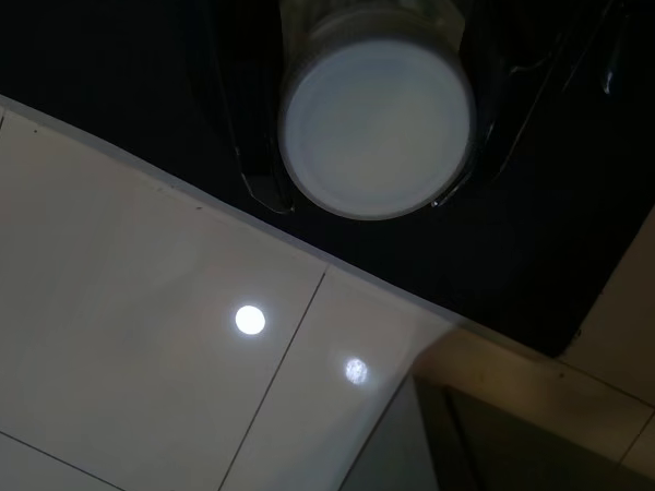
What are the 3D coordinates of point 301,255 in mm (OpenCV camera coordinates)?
(-45, 18, 758)

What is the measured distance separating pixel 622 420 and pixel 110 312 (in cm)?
97.5

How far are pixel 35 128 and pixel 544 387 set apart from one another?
1016mm

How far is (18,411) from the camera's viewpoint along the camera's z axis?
2.774 feet

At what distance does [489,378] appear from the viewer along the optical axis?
2.602 feet

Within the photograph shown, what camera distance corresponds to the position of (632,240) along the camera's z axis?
0.73m

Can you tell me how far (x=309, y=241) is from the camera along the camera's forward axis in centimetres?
75.1

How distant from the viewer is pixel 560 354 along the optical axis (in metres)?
0.78

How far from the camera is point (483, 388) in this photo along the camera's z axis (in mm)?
796

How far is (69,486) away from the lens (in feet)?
2.86

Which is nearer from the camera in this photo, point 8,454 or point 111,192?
point 111,192

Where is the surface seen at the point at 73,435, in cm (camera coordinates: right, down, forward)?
(-50.4, 37.9, 84.8)

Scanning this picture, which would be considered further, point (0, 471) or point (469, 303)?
point (0, 471)

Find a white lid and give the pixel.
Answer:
(378, 122)

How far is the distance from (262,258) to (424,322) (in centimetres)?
30.8

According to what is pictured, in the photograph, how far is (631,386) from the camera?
78.9 centimetres

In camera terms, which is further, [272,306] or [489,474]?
[272,306]

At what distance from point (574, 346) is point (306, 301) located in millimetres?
492
